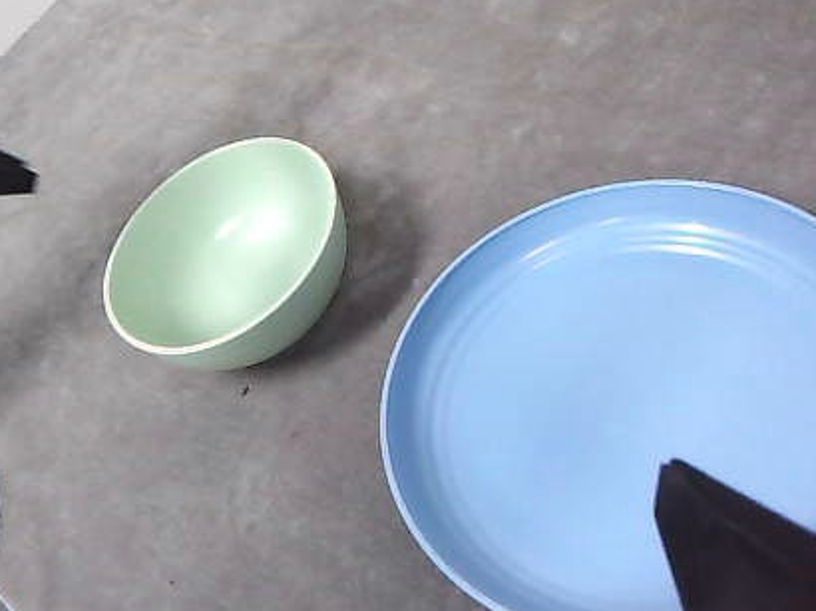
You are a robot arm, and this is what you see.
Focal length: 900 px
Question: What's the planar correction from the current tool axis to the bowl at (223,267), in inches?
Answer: To center the bowl at (223,267) on the tool axis, the gripper moves 2.3 inches left and 4.4 inches down.

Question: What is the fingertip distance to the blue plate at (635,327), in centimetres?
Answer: 28.7 centimetres, roughly.

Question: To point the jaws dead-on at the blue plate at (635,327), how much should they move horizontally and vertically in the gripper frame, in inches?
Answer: The gripper should go 5.1 inches right and 3.4 inches down.

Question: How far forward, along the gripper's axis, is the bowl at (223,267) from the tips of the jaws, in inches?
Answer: Approx. 15.0 inches.

